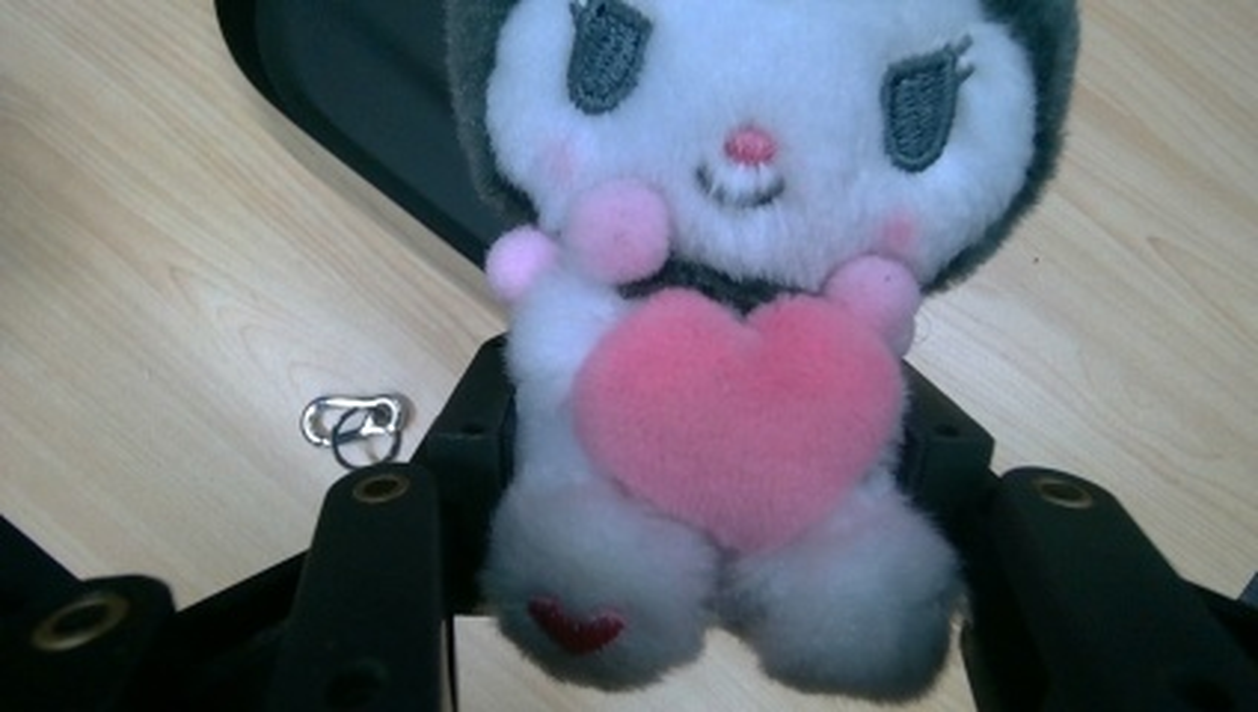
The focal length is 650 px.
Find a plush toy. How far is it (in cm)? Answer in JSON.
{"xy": [766, 161], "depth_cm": 7.2}
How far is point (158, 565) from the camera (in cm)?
29.7
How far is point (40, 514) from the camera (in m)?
0.300
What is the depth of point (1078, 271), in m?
0.294
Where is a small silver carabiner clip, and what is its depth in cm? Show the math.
Pixel: (381, 407)
Opposite edges: (304, 431), (399, 431)
Apparent size = 399 - 304 = 95 px
Actual size ~ 4.5 cm
Depth = focal length * actual size / apparent size = 650 * 4.5 / 95 = 30.8 cm
